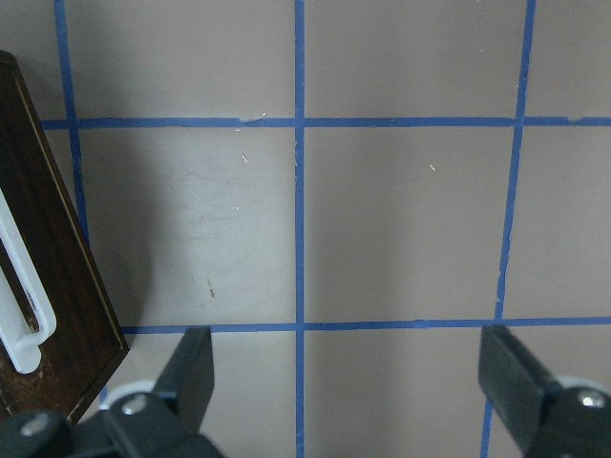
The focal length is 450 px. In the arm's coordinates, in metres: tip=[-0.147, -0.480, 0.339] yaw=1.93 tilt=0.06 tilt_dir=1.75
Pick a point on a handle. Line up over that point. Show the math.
Handle: at (22, 343)
Going straight down, the gripper lands at: (313, 196)
Error right in the picture ~ -0.231 m
Error up in the picture ~ -0.084 m
Picture right, in the arm's axes = (cos(yaw), sin(yaw)) = (cos(1.93), sin(1.93)) = (-0.352, 0.936)
Picture up, in the arm's axes = (-sin(yaw), cos(yaw)) = (-0.936, -0.352)
Move = error right * picture right + error up * picture up = -0.231 * (-0.352, 0.936) + (-0.084) * (-0.936, -0.352) = (0.160, -0.187) m
New position = tip + move = (-0.147, -0.480) + (0.160, -0.187) = (0.013, -0.667) m
Distance to move = sqrt(0.160**2 + (-0.187)**2) = 0.246 m
Already lined up (within 0.02 m)? 0.246 >= 0.02, so no
